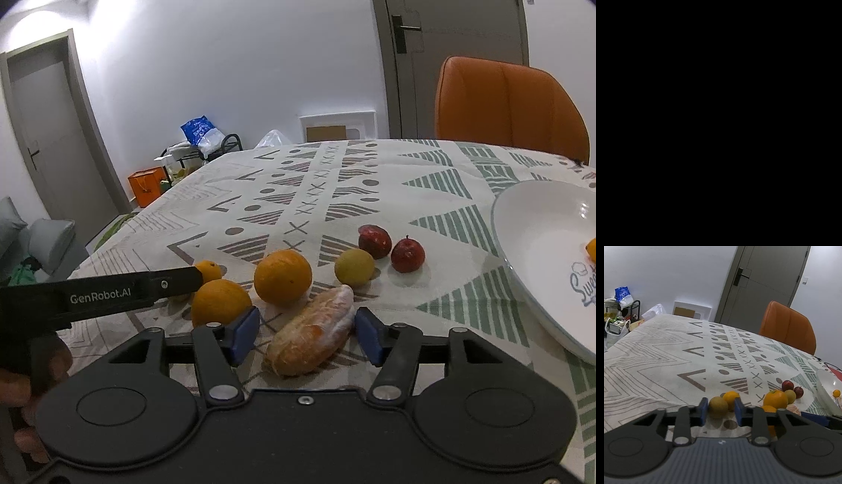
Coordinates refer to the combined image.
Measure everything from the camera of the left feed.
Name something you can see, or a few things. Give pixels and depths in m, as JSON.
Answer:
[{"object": "bread roll", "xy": [311, 336], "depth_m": 0.144}, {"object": "white plate", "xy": [528, 230], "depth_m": 0.176}, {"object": "orange chair", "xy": [506, 104], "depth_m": 0.499}, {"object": "green fruit", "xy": [353, 266], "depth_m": 0.184}]

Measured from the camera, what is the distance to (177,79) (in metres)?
1.612

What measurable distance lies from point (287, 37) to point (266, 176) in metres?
1.454

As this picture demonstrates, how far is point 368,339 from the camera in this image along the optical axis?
0.108 meters

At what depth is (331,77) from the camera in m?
1.400

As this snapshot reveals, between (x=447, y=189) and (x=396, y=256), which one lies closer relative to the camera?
(x=396, y=256)

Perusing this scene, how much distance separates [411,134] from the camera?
1463 mm

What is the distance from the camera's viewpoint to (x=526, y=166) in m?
0.282

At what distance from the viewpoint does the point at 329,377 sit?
141 millimetres

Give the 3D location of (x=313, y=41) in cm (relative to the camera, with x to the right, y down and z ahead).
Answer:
(4.1, -117.8, 127.7)

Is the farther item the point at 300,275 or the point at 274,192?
the point at 274,192

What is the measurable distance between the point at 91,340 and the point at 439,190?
370 mm

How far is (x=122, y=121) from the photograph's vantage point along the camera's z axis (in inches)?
76.78

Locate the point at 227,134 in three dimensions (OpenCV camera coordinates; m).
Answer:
(-0.556, -0.794, 1.814)

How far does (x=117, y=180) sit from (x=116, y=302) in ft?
9.126

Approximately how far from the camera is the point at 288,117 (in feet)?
5.337

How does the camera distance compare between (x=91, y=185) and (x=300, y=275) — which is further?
(x=91, y=185)

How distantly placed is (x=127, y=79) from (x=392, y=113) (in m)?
2.129
